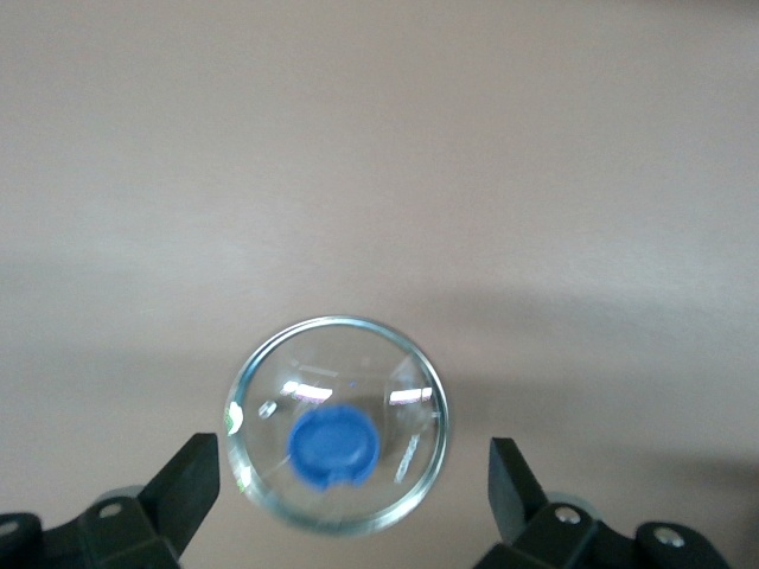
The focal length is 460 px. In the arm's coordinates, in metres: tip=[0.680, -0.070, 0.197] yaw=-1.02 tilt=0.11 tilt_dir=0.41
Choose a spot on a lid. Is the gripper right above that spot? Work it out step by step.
Lid: pixel (336, 420)
Where the gripper would land: (366, 375)
Gap right in the picture ≈ -0.019 m
Gap up in the picture ≈ -0.022 m
Picture right, in the arm's axes = (cos(yaw), sin(yaw)) = (cos(-1.02), sin(-1.02)) = (0.523, -0.852)
Picture up, in the arm's axes = (-sin(yaw), cos(yaw)) = (0.852, 0.523)
Move = gap right * picture right + gap up * picture up = -0.019 * (0.523, -0.852) + (-0.022) * (0.852, 0.523) = (-0.029, 0.005) m
Goal = tip + move = (0.680, -0.070) + (-0.029, 0.005) = (0.651, -0.065) m
Length of the move = sqrt((-0.029)^2 + 0.005^2) = 0.029 m
Lined up (within 0.02 m)? 0.029 >= 0.02, so no
